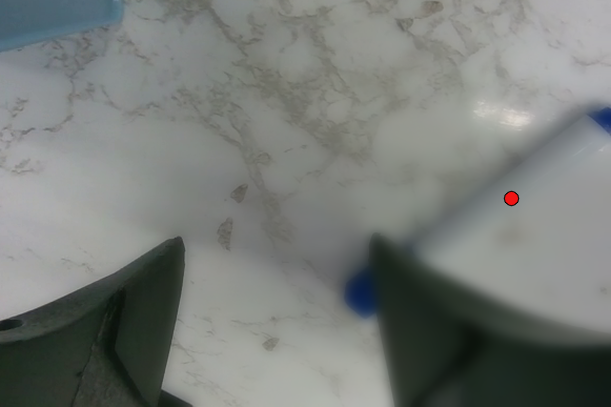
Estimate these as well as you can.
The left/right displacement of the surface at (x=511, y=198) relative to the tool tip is 7.9 cm right.
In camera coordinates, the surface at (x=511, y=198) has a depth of 13.6 cm.
